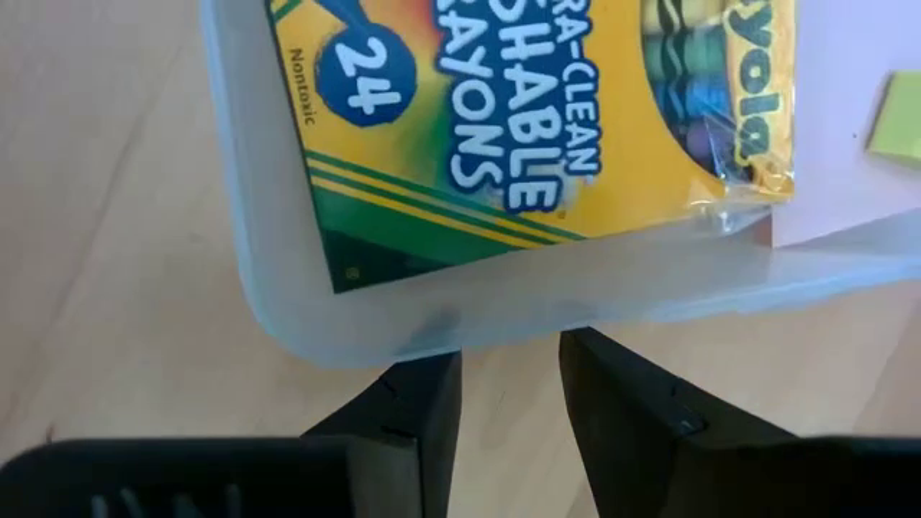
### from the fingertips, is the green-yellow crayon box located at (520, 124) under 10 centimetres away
Yes

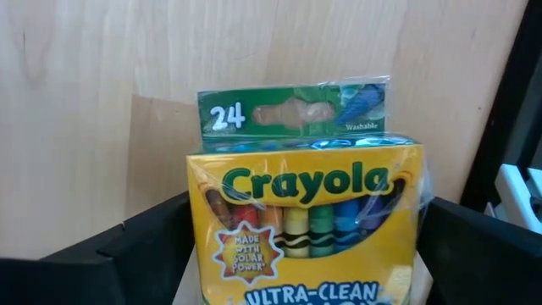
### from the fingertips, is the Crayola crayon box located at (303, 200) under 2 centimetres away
No

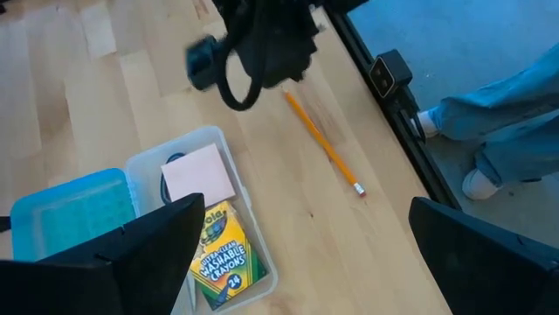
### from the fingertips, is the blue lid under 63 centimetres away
Yes

